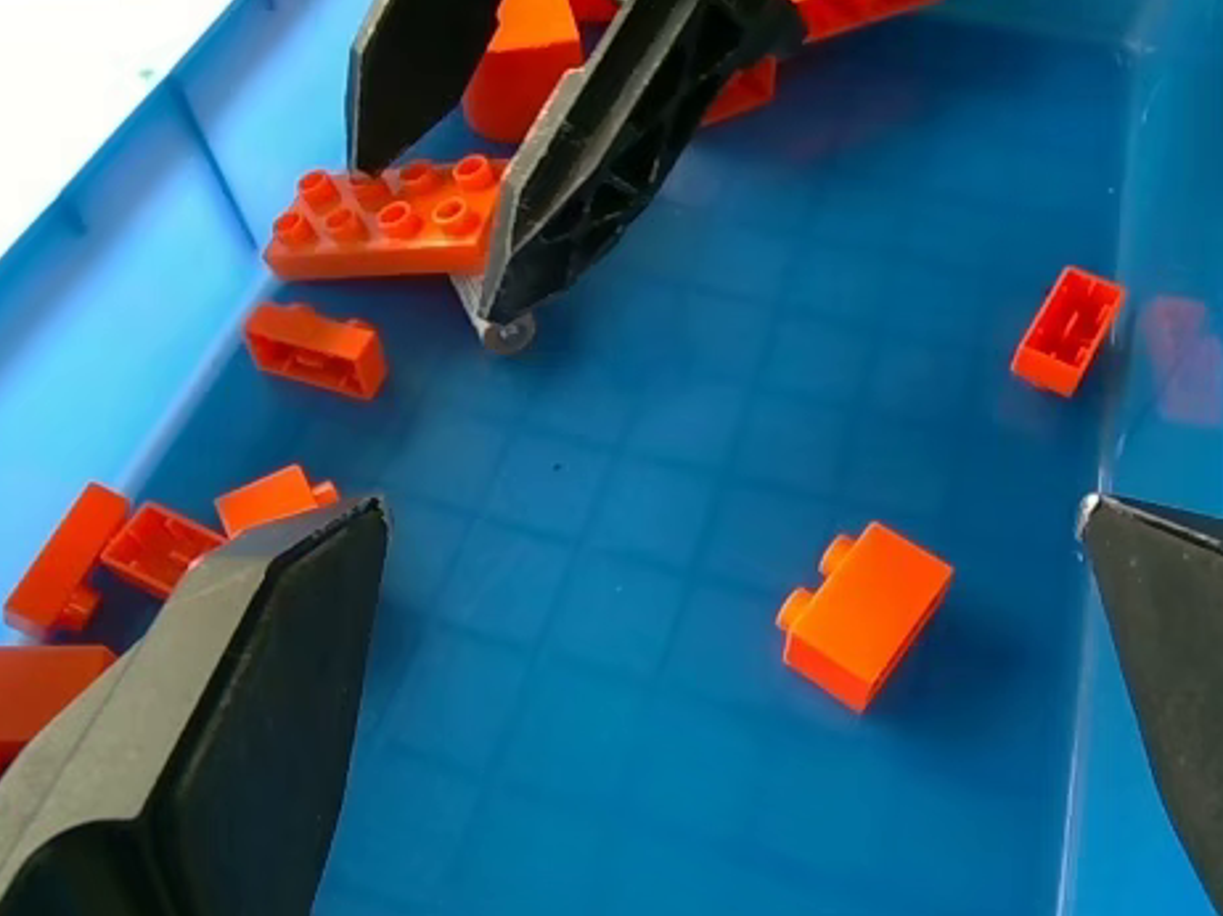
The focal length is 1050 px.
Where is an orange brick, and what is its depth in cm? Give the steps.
Location: (851, 634)
Edge pixels: (811, 677), (905, 540)
Size in pixels = √((905 - 811)² + (677 - 540)²) = 166 px
Physical size ≈ 3.1 cm
Depth = focal length · physical size / size in pixels = 1050 · 3.1 / 166 = 19.6 cm
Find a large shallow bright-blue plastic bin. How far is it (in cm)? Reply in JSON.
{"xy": [610, 814], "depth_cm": 19.3}
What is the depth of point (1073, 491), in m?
0.223
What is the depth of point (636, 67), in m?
0.207
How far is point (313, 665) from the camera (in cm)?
8.2
